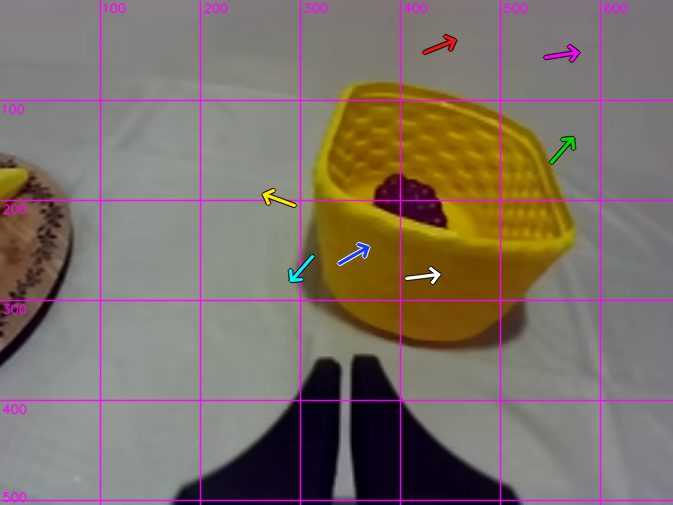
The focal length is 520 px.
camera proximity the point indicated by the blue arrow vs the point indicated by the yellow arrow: point indicated by the blue arrow
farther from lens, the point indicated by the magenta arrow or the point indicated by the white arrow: point indicated by the magenta arrow
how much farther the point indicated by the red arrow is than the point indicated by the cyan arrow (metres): 0.192
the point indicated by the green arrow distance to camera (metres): 0.639
